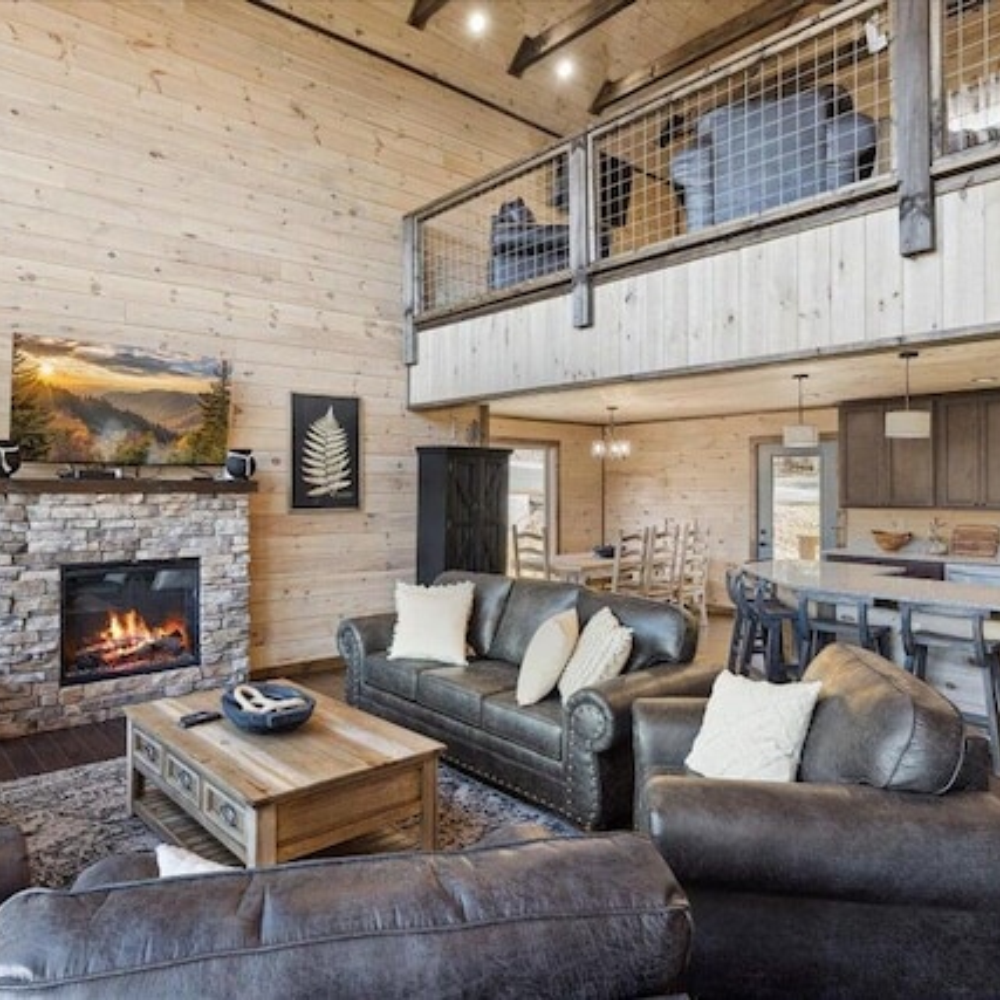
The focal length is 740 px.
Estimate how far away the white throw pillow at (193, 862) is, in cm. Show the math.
Edges: (158, 875), (234, 868)
Physical size: about 12.7 cm
Size in the image = sqrt((234 - 158)^2 + (875 - 868)^2) = 76 px
Depth = focal length * physical size / size in the image = 740 * 12.7 / 76 = 123.7 cm
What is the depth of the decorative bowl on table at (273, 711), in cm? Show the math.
Edges: (221, 711), (315, 705)
Physical size: about 39.2 cm
Size in the image = sqrt((315 - 221)^2 + (711 - 705)^2) = 94 px
Depth = focal length * physical size / size in the image = 740 * 39.2 / 94 = 308.6 cm
